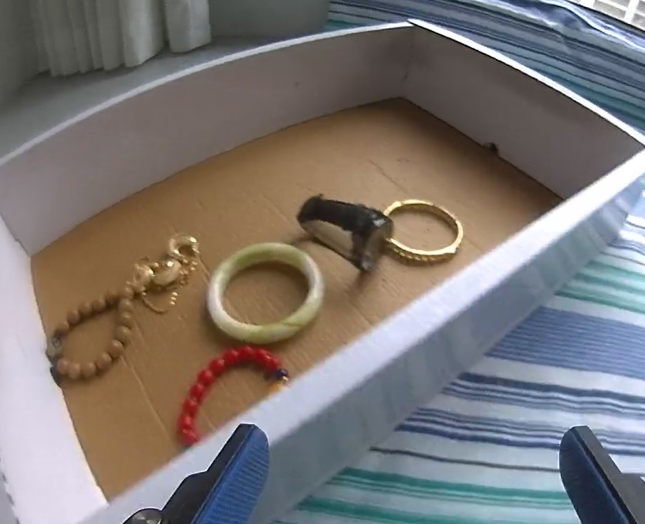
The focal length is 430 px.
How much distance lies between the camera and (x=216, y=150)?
41.2cm

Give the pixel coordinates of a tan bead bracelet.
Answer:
(94, 328)

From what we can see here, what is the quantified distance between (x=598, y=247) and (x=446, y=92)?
24.4 centimetres

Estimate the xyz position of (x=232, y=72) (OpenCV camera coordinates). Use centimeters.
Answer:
(-8.7, -17.1, 36.4)

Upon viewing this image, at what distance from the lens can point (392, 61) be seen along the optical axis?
1.512 feet

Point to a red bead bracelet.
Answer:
[219, 385]

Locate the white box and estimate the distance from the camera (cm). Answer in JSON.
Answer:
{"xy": [416, 342], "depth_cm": 16.0}

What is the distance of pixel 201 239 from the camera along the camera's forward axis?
1.107 ft

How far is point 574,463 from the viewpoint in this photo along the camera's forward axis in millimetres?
84

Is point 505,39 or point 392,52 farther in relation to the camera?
point 505,39

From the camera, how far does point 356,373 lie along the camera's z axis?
150mm

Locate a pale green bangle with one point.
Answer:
(266, 300)

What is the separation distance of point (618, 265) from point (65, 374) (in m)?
0.454

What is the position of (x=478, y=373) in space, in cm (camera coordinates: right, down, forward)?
(9.8, 7.0, 25.5)

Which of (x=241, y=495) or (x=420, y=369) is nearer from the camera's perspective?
(x=241, y=495)

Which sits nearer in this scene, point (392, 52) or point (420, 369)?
point (420, 369)

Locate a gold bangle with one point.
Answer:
[423,233]

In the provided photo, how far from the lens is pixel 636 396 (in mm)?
234

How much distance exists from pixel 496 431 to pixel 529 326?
88mm

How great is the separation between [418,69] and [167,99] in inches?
11.10

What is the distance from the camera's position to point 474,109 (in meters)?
0.424

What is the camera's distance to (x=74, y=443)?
8.63 inches
